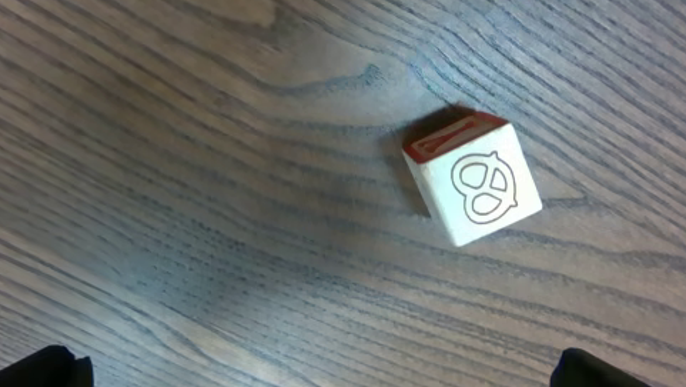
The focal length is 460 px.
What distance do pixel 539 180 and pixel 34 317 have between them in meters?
0.208

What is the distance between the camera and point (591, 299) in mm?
195

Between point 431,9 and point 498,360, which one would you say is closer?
point 431,9

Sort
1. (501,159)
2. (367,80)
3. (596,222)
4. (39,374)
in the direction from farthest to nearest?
1. (596,222)
2. (367,80)
3. (501,159)
4. (39,374)

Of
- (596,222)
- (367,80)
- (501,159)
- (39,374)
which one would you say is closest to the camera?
(39,374)

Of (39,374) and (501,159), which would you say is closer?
(39,374)

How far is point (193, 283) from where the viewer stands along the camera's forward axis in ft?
0.590

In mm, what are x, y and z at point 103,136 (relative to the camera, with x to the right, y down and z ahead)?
(-87, -21, 162)

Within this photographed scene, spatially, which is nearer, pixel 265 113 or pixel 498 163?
pixel 498 163

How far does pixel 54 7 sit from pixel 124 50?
2.6 cm

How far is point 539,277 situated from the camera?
19.0 cm

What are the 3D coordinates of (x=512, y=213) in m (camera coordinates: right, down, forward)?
(0.052, 0.006, 0.148)

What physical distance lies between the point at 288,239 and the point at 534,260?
0.097m

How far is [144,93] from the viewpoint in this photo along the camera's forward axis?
159 millimetres

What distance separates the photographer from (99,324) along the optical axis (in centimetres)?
18.2

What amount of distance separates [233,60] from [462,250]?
11.1cm

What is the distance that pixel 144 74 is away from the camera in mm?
157

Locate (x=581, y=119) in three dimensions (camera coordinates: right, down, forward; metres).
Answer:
(0.085, -0.026, 0.174)

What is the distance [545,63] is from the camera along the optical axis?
0.167 metres

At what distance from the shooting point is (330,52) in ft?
0.527

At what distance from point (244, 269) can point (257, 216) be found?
2.3 cm

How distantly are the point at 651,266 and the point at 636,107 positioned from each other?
6.5 cm

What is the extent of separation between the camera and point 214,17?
15.4 centimetres
